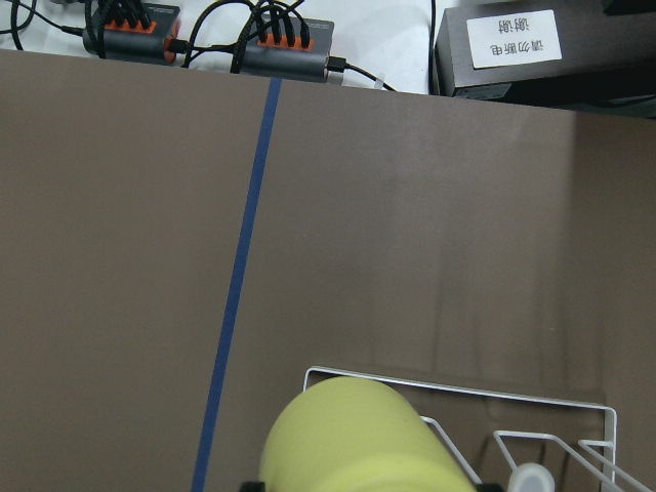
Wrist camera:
Input: Let me know the depth of the surface at (251, 334). Answer in inches.
Output: About 15.0 inches
Input: please estimate depth for the surface at (150, 375)
Answer in inches.
Output: About 15.0 inches
Input: Q: distance between the surface at (382, 318) and the surface at (251, 334) (inches)?
Output: About 4.2 inches
Input: How far from the camera would you say the surface at (428, 103) is (inches)?
Output: About 15.6 inches
Input: The surface at (24, 19): less than 10 inches from camera? Return a boolean.
Output: False
